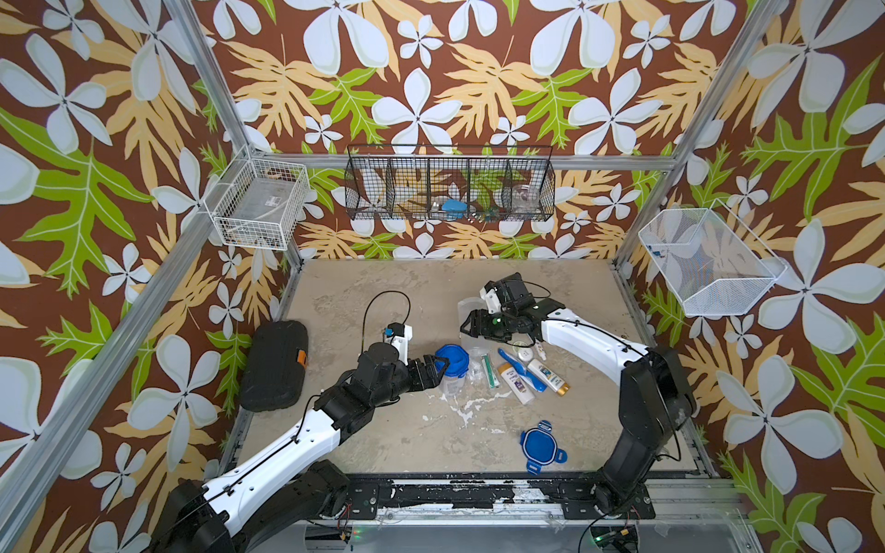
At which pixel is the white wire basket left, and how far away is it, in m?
(259, 203), 0.868 m
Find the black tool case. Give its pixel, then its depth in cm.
(274, 365), 90.2 cm
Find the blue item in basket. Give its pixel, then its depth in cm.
(453, 208), 96.1 cm
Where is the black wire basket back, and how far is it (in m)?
(429, 183), 0.988 m
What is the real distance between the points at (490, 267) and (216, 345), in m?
0.860
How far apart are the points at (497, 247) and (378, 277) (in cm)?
44.2
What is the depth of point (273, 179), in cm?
95.5
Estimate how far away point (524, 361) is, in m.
0.966
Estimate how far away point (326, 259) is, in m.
1.272
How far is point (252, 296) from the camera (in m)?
0.991
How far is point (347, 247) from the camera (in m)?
1.237
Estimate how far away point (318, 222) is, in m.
1.142
